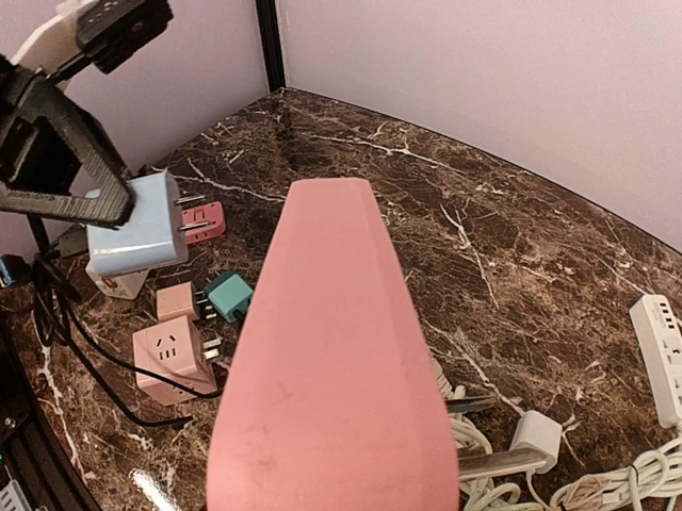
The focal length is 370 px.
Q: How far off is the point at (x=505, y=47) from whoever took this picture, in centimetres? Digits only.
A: 44
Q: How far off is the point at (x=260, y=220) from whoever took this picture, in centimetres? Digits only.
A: 47
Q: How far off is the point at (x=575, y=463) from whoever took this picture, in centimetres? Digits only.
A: 25
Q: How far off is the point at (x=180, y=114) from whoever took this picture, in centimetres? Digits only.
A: 64
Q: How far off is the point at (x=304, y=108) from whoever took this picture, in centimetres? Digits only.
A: 68
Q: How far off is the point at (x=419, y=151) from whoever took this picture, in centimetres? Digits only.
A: 56
